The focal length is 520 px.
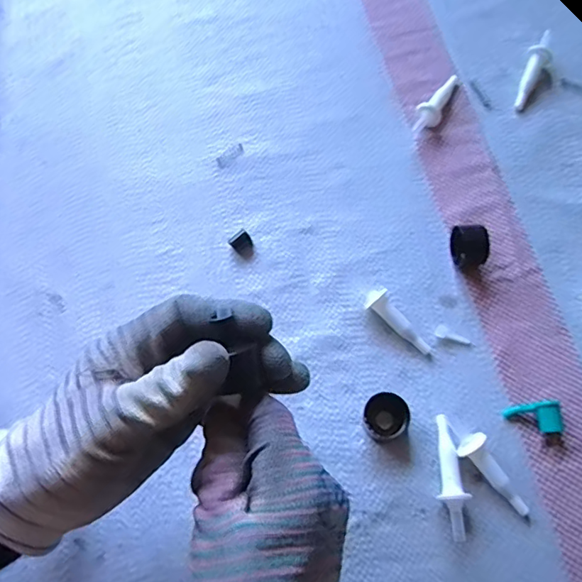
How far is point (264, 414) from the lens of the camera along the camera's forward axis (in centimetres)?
24.5

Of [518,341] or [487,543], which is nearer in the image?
[487,543]

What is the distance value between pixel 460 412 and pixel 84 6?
19.96 inches

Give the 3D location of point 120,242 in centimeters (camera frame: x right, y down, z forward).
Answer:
(-13.9, -3.9, 42.2)

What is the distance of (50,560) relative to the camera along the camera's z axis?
0.343 meters

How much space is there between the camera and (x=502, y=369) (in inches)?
14.65

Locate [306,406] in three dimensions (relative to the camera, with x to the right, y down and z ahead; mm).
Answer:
(11, 82, 369)

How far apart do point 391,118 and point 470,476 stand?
0.961 feet

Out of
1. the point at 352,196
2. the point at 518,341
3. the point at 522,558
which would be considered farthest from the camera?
the point at 352,196

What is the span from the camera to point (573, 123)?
1.444 feet

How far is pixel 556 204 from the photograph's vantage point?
0.418 m

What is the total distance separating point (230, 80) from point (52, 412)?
1.130 feet

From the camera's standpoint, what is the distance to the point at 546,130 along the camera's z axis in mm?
439

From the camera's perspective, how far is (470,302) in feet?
1.280

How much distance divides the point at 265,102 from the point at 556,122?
25.1cm

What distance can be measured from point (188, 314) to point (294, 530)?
0.112 metres

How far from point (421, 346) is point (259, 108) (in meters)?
0.251

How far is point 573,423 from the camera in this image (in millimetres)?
358

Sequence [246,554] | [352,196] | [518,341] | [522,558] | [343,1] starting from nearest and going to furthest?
[246,554]
[522,558]
[518,341]
[352,196]
[343,1]

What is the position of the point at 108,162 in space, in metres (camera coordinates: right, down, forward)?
(-0.158, -0.112, 0.450)

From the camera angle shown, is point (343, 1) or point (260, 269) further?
point (343, 1)

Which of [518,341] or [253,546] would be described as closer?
[253,546]

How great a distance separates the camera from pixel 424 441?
0.356 meters
